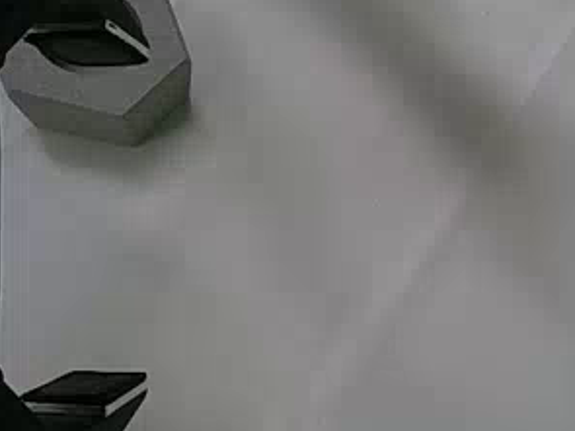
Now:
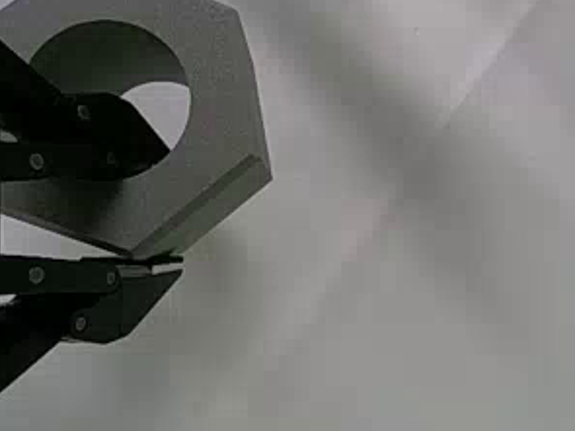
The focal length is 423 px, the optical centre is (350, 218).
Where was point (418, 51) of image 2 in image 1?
[491, 38]
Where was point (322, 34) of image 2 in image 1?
[396, 28]
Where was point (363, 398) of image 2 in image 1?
[438, 383]
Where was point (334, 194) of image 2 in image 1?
[410, 192]
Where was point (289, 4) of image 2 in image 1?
[363, 0]
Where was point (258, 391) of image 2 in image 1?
[347, 377]
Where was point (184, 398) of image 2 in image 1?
[286, 384]
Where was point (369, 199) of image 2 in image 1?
[443, 196]
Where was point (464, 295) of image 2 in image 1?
[533, 286]
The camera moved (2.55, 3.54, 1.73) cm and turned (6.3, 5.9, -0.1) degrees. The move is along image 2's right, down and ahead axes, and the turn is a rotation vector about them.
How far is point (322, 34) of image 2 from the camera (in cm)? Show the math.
Match in image 1: (396, 28)
Lens distortion: small
Without the rotation = (396, 28) rotated by (-6.3, -5.9, 0.1) degrees = (352, 82)
Shift in y = 82 − 34 = 48 px
Pixels from centre = 82 − 218 = -136 px
Depth = (focal length × move down − pixels from centre × move ahead) / shift = (423 × 3.54 − (-136) × 1.73) / 48 = (1497.42 − (-235.28)) / 48 = 1732.7 / 48 = 36.1 cm
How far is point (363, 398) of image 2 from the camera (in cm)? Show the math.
Match in image 1: (438, 383)
Lens distortion: small
Without the rotation = (438, 383) rotated by (-6.3, -5.9, 0.1) degrees = (396, 436)
Shift in y = 436 − 398 = 38 px
Pixels from centre = 436 − 218 = 218 px
Depth = (focal length × move down − pixels from centre × move ahead) / shift = (423 × 3.54 − 218 × 1.73) / 38 = (1497.42 − 377.14) / 38 = 1120.28 / 38 = 29.5 cm
